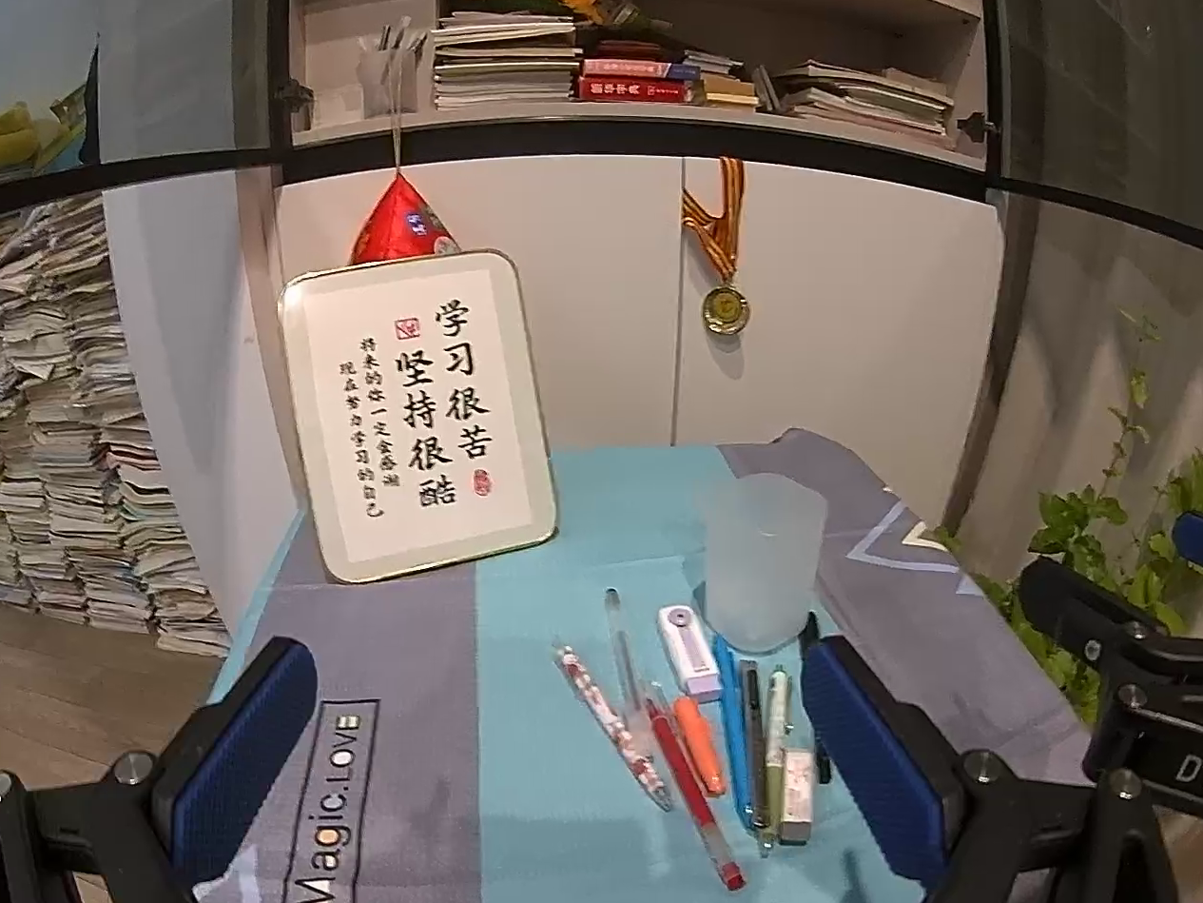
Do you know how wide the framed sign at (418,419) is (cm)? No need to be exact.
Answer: 19 cm
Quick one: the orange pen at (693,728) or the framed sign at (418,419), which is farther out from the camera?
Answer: The framed sign
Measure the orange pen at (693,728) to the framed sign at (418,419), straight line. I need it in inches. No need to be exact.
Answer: 12 in
